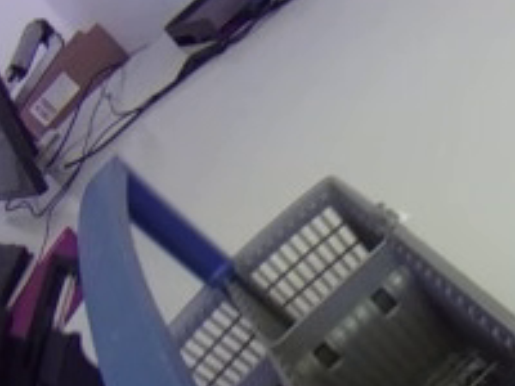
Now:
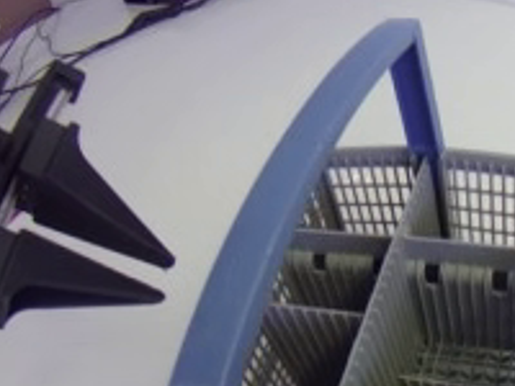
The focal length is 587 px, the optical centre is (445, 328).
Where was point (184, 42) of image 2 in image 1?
[236, 76]
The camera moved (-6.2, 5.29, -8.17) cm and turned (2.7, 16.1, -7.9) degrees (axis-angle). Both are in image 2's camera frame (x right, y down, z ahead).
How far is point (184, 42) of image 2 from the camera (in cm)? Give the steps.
In image 1: (236, 76)
Lens distortion: too large to triangulate
Depth ≈ 75.0 cm
